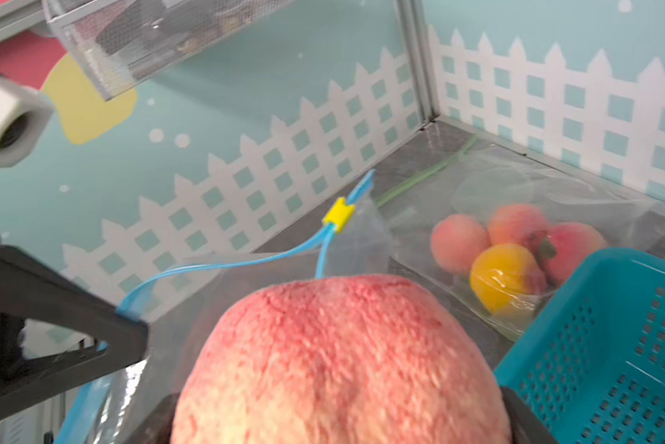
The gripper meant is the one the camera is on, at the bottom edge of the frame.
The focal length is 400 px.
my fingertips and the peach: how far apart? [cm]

3.1cm

